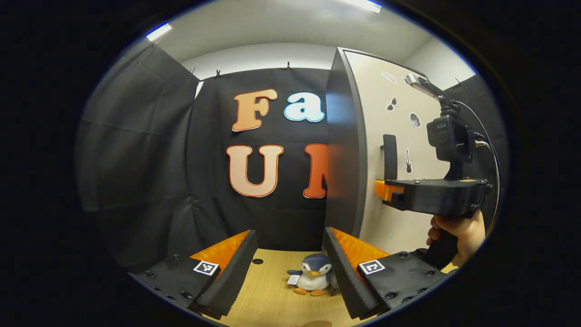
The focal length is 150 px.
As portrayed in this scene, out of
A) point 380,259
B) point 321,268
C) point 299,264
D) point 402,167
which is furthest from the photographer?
point 299,264

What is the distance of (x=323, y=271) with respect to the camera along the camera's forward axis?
328 millimetres

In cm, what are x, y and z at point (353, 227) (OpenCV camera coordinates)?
(13.8, 14.8, 26.2)

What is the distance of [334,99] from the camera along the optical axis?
1.442 feet

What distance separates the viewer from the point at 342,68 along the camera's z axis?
0.985ft

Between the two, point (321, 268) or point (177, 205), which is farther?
point (177, 205)

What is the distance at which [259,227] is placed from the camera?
2.361ft

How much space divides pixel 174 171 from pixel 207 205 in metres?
0.297

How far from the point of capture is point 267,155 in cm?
71.5

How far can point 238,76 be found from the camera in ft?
2.582

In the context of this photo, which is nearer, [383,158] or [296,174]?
[383,158]

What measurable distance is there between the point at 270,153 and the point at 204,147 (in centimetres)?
41.5

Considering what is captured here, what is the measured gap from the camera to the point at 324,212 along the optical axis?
2.197 feet

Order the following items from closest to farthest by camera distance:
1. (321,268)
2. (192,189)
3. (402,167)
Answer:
(402,167) < (321,268) < (192,189)

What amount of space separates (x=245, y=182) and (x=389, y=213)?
659 mm

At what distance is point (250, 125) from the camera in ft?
2.451

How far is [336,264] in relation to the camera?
0.086 metres

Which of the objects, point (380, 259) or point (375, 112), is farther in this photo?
point (375, 112)

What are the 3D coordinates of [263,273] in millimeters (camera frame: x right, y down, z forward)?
(-114, 547, 472)

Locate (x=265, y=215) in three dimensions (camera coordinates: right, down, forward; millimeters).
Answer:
(-125, 295, 714)

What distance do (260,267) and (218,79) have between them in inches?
52.72

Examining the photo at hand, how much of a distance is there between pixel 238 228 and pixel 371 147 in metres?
0.803

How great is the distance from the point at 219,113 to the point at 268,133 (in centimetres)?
37.3
